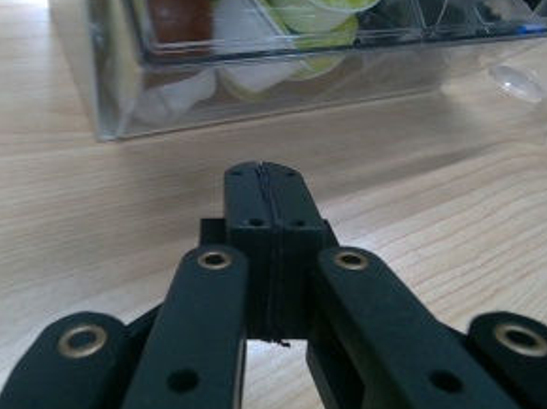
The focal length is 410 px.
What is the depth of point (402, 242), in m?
0.21
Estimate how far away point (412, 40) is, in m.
0.18
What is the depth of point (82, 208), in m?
0.18
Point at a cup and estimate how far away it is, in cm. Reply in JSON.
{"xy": [315, 0], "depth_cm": 16.3}
